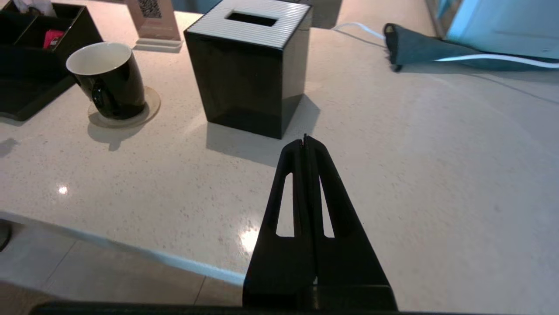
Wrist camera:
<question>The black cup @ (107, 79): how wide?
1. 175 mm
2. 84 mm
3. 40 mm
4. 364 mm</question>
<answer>2</answer>
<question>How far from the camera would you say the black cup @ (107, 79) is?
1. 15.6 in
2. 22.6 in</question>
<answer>1</answer>
